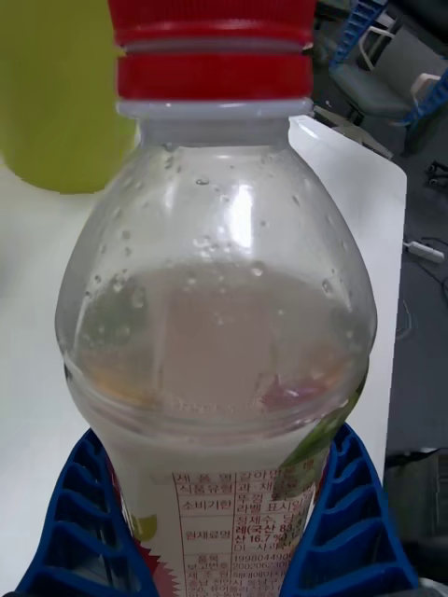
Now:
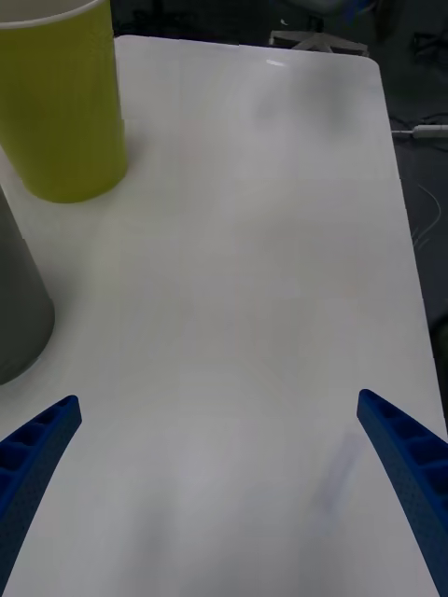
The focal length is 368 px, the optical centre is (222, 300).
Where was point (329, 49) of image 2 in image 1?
[362, 143]
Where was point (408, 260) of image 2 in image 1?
[383, 393]
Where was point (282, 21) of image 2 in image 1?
[327, 102]
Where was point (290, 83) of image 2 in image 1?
[322, 160]
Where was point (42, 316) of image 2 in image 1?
out of view
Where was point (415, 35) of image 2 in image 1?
[435, 164]
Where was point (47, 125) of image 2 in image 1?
[43, 92]
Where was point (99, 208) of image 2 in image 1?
[72, 206]
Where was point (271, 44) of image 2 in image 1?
[312, 116]
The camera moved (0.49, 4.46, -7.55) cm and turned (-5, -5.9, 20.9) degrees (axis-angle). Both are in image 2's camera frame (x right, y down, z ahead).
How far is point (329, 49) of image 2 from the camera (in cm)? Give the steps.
In image 1: (362, 143)
Lens distortion: small
Corrected for the turn = (362, 143) rotated by (5, 5.9, -20.9) degrees = (336, 46)
Disparity in x = 336 − 329 = 7 px, too small to triangulate
Estimated depth ≈ 236.7 cm
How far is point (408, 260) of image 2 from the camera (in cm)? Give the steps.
In image 1: (383, 393)
Lens distortion: small
Corrected for the turn = (383, 393) rotated by (5, 5.9, -20.9) degrees = (446, 291)
Disparity in x = 446 − 408 = 38 px
Pixels from centre = 446 − 222 = 224 px
Depth = (focal length × move right − pixels from centre × move ahead) ÷ disparity = (368 × 0.49 − 224 × (-7.55)) ÷ 38 = (180.32 − (-1691.2)) ÷ 38 = 1871.52 ÷ 38 = 49.3 cm
